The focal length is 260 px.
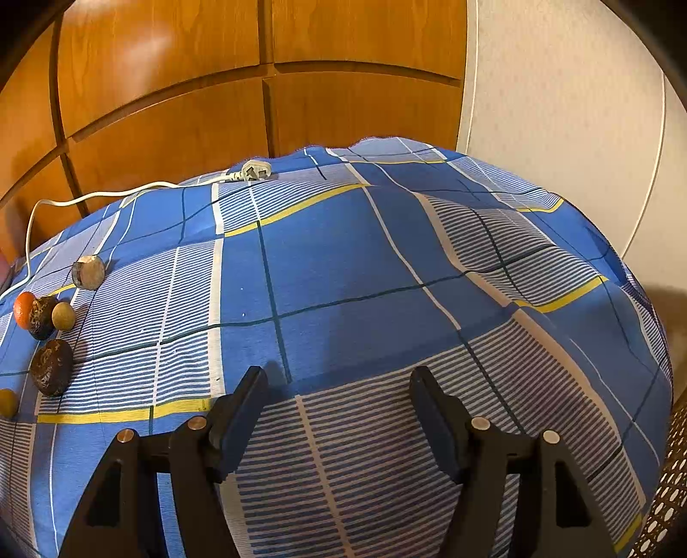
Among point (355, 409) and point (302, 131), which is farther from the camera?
point (302, 131)

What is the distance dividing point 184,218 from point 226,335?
0.171 meters

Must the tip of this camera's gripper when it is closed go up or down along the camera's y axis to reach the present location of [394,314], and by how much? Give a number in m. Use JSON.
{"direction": "up", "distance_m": 0.028}

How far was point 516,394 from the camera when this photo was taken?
0.348 ft

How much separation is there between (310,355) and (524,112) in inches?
20.80

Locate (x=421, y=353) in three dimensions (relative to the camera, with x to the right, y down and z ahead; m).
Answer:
(0.043, 0.028, 0.130)

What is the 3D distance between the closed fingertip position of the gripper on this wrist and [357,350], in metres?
0.014

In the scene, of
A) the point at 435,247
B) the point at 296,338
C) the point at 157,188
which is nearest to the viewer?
the point at 296,338

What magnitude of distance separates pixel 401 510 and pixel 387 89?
1.759 feet

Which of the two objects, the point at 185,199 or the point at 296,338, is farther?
the point at 185,199

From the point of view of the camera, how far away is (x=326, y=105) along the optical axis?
1.150ft

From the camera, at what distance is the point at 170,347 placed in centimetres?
13.1

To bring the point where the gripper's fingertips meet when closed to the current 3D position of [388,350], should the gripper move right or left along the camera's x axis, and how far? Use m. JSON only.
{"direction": "right", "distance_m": 0.025}

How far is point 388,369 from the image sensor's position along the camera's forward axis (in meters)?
0.124

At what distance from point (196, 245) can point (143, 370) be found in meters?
0.123

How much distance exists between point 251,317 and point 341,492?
10.5 cm

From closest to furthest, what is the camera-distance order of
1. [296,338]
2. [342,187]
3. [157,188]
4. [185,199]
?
[296,338]
[342,187]
[185,199]
[157,188]

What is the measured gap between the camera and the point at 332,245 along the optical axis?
0.194 m

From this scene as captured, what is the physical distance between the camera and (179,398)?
10.9cm

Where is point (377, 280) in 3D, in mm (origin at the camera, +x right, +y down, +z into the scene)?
(26, -12, 170)

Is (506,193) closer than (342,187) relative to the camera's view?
No

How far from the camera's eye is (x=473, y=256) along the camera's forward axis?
7.28 inches

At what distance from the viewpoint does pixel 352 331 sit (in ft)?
0.464

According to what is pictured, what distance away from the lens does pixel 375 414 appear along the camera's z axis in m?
0.108

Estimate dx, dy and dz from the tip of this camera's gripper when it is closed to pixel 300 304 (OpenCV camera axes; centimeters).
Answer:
(-2.3, -3.3, 2.6)

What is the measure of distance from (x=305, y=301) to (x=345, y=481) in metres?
0.103

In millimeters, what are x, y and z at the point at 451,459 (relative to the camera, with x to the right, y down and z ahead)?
(34, 47, 62)
